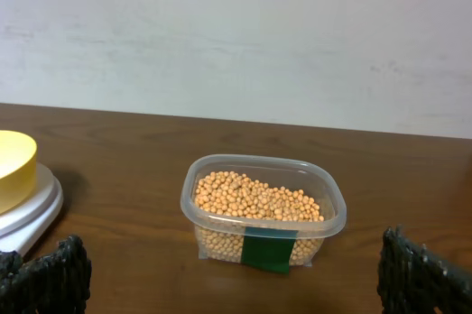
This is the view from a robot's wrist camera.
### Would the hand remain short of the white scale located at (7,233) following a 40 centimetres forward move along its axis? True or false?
false

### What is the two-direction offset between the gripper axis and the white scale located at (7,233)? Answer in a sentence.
Aligning the claw with the white scale located at (7,233) in the gripper frame takes 21.1 centimetres to the left and 10.7 centimetres down.

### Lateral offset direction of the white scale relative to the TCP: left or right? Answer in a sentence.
To center on the white scale, the arm must translate left.

